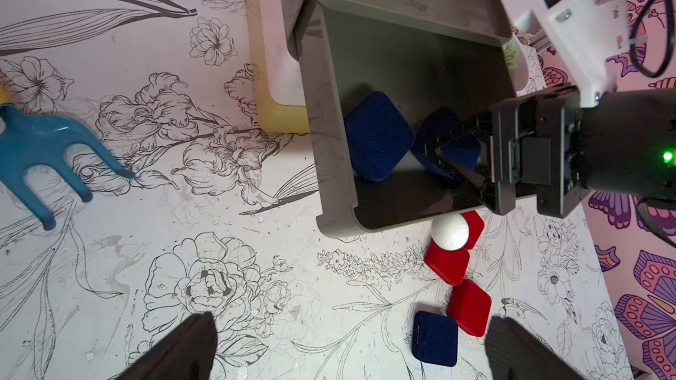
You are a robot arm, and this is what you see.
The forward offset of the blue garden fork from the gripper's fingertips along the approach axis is 7 inches.
